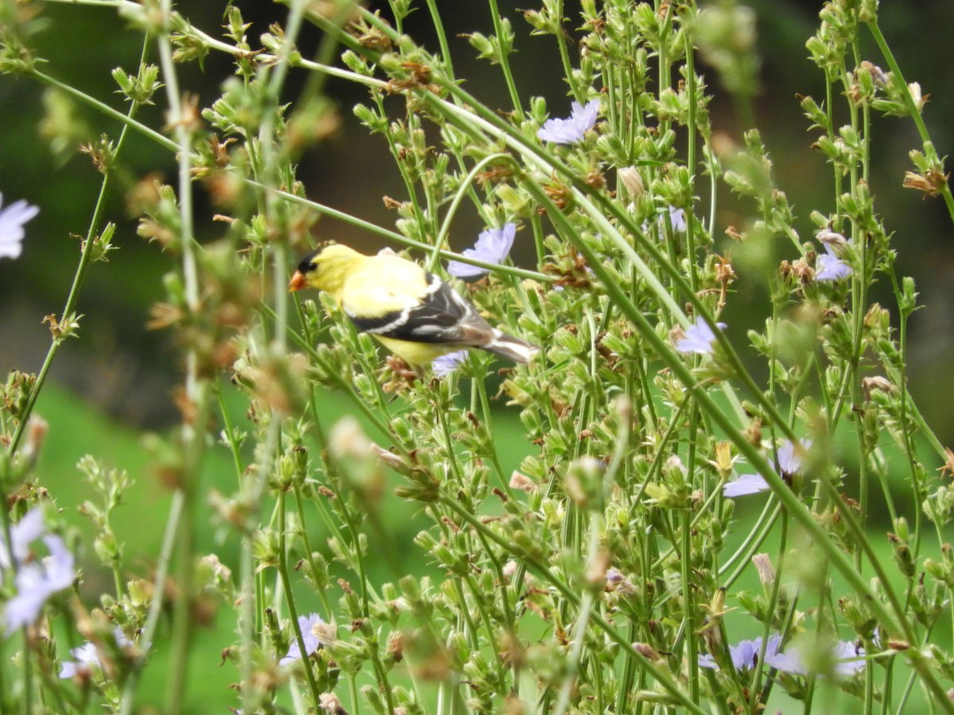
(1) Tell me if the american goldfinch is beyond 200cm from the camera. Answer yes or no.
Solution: no
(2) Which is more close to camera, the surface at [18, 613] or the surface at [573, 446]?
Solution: the surface at [18, 613]
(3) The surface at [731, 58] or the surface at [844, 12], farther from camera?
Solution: the surface at [844, 12]
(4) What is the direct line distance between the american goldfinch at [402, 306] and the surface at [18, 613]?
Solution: approximately 37.6cm
